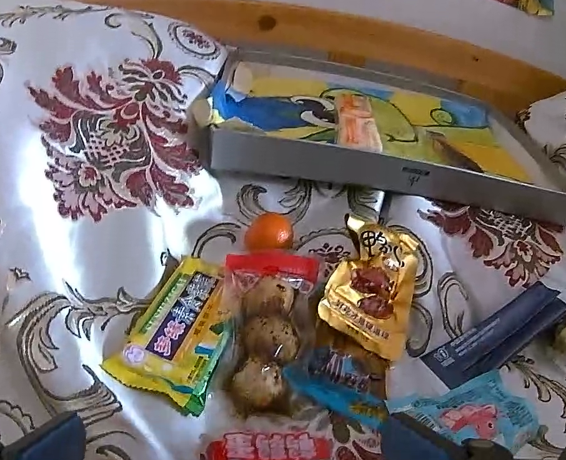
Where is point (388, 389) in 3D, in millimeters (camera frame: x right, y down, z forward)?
(64, 93, 259)

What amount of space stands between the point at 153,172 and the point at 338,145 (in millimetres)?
143

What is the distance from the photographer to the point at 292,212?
1.239 ft

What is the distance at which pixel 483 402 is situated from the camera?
0.250 meters

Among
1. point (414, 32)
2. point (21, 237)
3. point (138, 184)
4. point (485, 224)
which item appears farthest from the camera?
point (414, 32)

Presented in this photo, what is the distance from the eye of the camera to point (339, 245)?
0.341 m

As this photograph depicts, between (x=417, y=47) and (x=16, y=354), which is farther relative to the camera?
(x=417, y=47)

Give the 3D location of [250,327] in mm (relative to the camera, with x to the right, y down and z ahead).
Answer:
(-18, 54, 255)

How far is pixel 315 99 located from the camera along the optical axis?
0.533 metres

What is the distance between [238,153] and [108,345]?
19.2cm

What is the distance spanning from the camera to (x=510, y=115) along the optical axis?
1.991ft

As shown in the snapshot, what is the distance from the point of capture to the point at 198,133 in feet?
1.259

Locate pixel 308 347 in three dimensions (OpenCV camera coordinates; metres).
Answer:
(0.015, 0.066, 0.257)

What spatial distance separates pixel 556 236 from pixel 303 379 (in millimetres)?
296

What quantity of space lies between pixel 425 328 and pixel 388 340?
0.042 metres

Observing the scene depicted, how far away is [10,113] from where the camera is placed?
0.281m

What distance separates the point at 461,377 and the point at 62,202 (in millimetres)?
288

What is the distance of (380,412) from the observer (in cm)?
24.5

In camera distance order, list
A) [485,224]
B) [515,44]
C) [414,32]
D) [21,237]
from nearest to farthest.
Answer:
[21,237] < [485,224] < [414,32] < [515,44]

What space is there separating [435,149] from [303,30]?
8.92 inches

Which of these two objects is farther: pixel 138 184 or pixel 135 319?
pixel 138 184

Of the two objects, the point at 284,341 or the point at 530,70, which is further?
the point at 530,70

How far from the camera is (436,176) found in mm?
371
